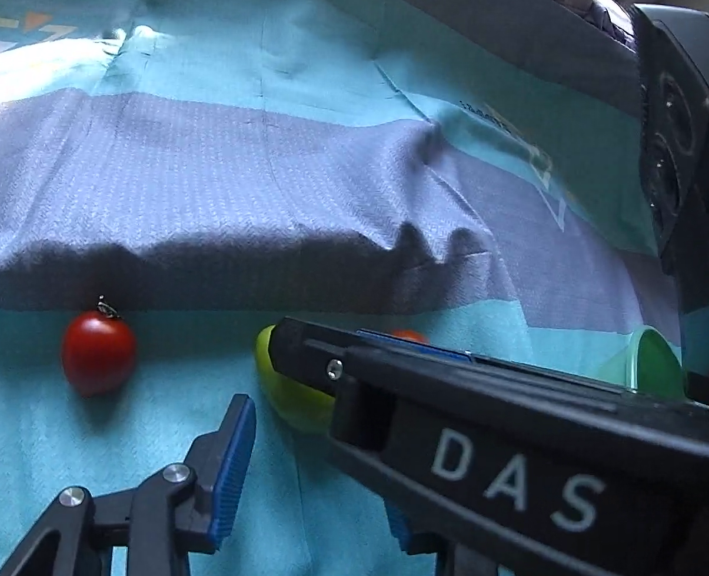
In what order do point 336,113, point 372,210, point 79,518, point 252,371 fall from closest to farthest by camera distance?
point 79,518, point 252,371, point 372,210, point 336,113

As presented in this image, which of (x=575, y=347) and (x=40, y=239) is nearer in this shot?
(x=40, y=239)

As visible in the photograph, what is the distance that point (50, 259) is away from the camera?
89mm

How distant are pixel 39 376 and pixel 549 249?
0.366 m

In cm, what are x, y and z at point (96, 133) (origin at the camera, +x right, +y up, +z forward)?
(-13.5, 8.8, 14.4)

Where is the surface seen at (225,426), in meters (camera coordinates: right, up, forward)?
(-0.037, -0.040, 0.096)

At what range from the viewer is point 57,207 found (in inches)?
3.91

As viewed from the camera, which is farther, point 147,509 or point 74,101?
point 74,101

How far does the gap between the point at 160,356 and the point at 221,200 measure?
0.223 feet

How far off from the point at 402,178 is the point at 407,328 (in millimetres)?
80

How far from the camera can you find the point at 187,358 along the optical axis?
0.408ft

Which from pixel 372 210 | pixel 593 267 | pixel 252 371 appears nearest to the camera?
pixel 252 371

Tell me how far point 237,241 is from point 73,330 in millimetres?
67

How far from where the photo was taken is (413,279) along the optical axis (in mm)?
166

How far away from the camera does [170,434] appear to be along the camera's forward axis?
0.109 meters

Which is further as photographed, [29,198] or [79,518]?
[29,198]

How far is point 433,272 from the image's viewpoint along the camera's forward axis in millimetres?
167

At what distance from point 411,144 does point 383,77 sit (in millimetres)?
142

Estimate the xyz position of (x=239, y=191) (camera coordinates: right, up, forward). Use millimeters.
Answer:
(-51, 44, 153)

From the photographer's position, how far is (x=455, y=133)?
0.295 meters

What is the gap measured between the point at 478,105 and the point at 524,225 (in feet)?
0.648

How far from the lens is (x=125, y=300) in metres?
0.110

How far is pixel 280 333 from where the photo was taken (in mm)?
112
